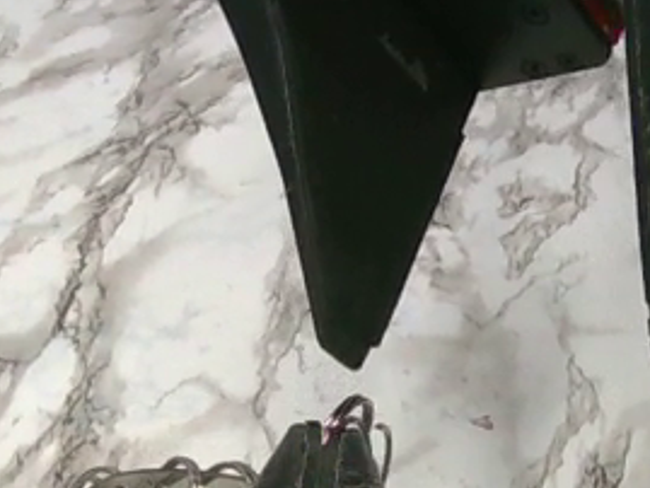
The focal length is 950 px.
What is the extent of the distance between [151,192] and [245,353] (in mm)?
131

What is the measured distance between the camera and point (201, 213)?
47.2 cm

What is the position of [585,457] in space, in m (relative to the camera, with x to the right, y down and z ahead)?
(0.095, 0.078, 0.334)

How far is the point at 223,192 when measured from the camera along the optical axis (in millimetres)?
483

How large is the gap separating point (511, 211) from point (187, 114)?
0.199 metres

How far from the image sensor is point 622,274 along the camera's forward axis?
0.402m

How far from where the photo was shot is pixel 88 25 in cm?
63.7

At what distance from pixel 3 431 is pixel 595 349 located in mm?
241

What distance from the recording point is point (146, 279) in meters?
0.441

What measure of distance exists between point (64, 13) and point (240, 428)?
0.393 metres

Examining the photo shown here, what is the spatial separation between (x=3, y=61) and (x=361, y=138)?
1.538ft

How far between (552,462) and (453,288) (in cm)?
9.9

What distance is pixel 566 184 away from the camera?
452mm

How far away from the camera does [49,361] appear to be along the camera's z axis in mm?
409

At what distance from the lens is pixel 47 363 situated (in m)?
0.408

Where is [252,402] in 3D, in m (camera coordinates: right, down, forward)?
(-0.029, 0.064, 0.376)

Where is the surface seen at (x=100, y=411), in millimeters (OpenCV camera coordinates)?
(-91, 68, 382)

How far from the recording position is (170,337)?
1.344 feet
